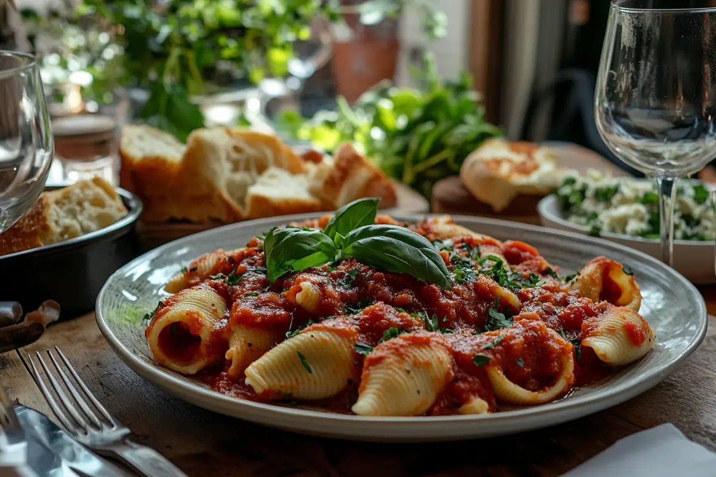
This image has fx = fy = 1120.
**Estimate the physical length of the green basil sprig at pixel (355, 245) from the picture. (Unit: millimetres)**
86 millimetres

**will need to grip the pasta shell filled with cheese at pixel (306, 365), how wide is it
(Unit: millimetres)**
30 millimetres

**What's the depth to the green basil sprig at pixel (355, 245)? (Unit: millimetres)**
542 millimetres

